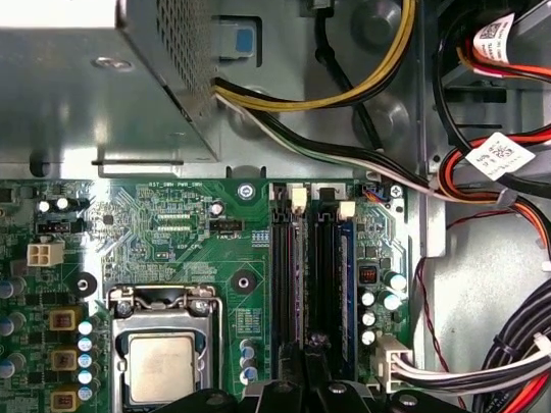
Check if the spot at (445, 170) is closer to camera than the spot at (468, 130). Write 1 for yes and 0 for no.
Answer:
1
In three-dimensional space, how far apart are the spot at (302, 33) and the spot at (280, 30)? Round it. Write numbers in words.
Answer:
One centimetre.
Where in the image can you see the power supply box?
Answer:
(73, 75)
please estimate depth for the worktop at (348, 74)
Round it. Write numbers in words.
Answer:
Worktop not found.
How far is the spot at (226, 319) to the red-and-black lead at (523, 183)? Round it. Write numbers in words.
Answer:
Fourteen centimetres.
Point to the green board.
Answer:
(181, 222)
